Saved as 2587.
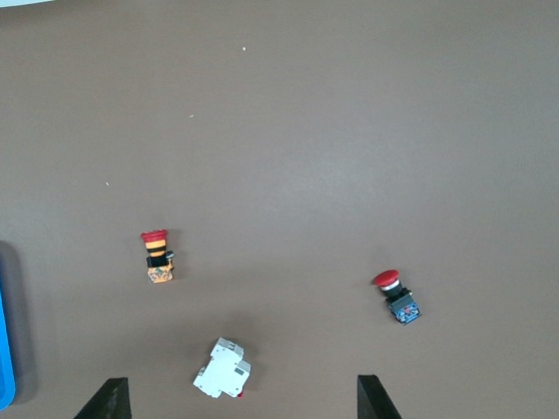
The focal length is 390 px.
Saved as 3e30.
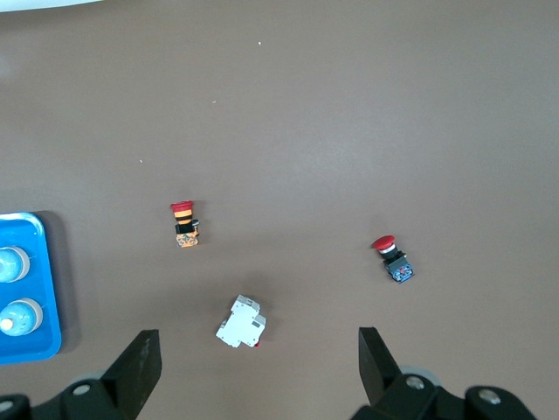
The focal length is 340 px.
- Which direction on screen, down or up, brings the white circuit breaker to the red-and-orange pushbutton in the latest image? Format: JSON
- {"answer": "up"}
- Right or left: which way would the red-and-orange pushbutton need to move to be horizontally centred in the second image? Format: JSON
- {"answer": "right"}
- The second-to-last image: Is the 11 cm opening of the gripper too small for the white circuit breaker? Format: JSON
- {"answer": false}
